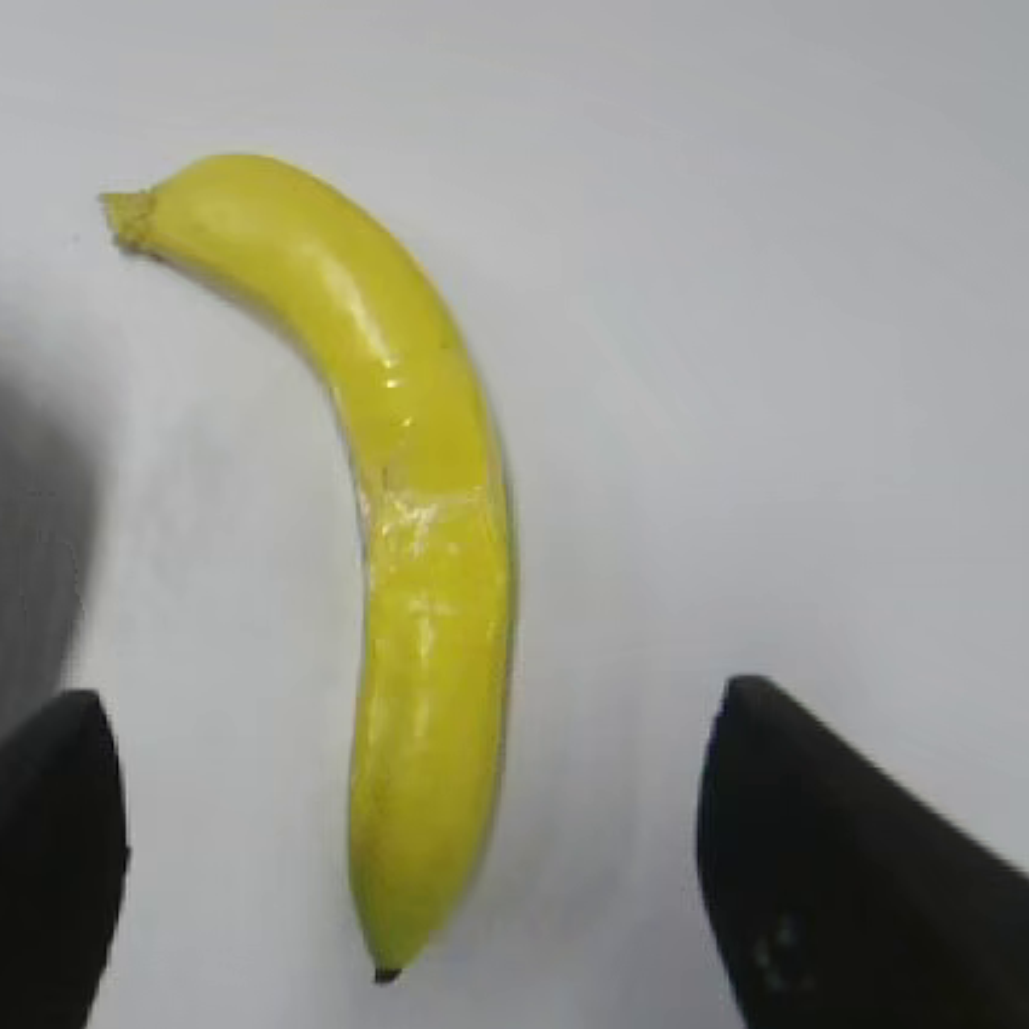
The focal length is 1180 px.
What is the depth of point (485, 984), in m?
0.258
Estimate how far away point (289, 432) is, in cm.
26.0
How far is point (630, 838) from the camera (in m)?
0.263
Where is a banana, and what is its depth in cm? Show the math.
Position in the image: (424, 558)
Opposite edges: (242, 155), (487, 844)
Apparent span = sqrt((487 - 242)^2 + (844 - 155)^2) = 731 px
True span ≈ 14.7 cm
Distance = focal length * true span / apparent span = 1180 * 14.7 / 731 = 23.7 cm
